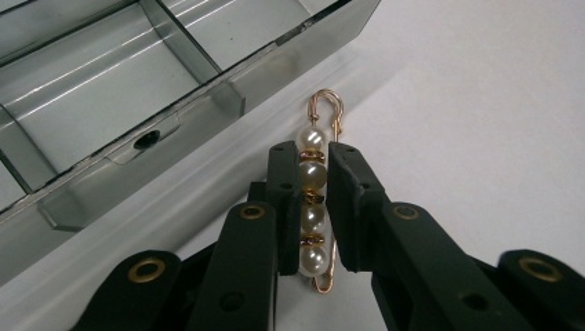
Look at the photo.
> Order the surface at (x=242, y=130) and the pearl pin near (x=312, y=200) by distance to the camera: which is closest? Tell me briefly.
The pearl pin near (x=312, y=200) is nearer.
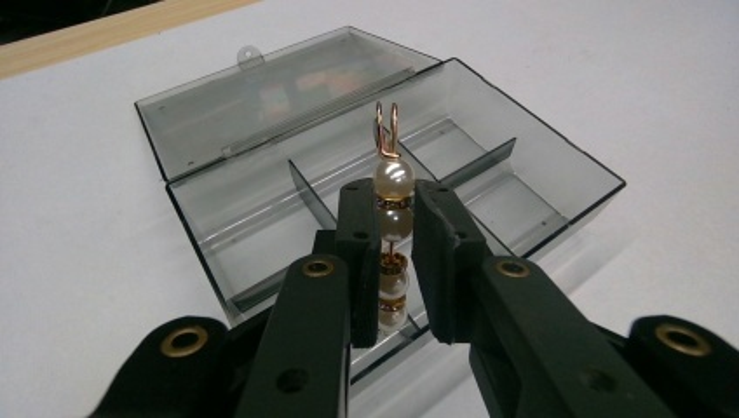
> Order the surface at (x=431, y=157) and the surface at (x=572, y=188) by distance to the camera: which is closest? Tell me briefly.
The surface at (x=572, y=188) is nearer.
